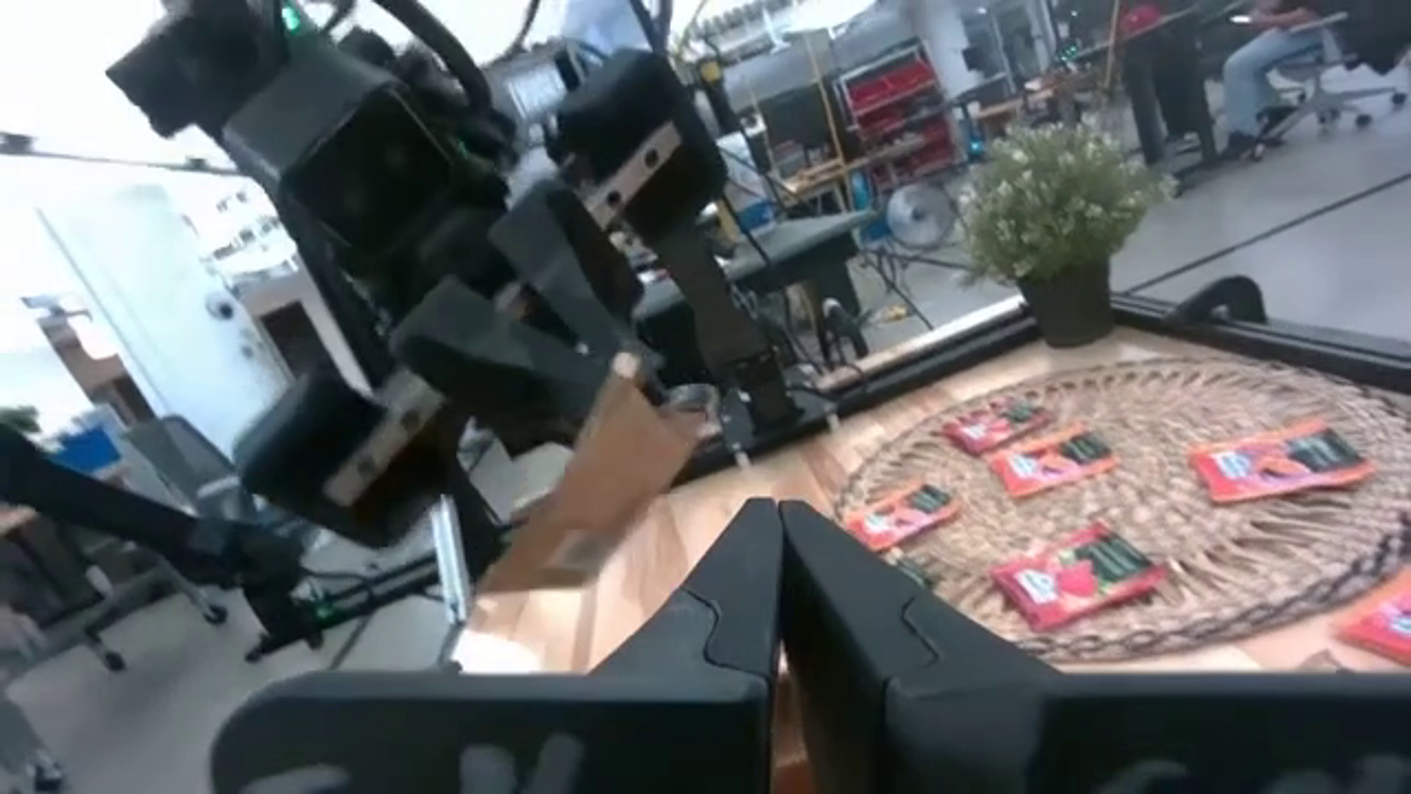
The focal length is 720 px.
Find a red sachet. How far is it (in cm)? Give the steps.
Pixel: (1090, 572)
Opposite edges: (1015, 605), (1136, 551)
Apparent size = √((1136 - 1015)² + (605 - 551)²) = 133 px
Actual size ≈ 7.4 cm
Distance from the camera = focal length · actual size / apparent size = 720 · 7.4 / 133 = 40.1 cm
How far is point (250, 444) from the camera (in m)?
0.211
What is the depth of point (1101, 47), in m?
4.009
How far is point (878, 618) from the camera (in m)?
0.069
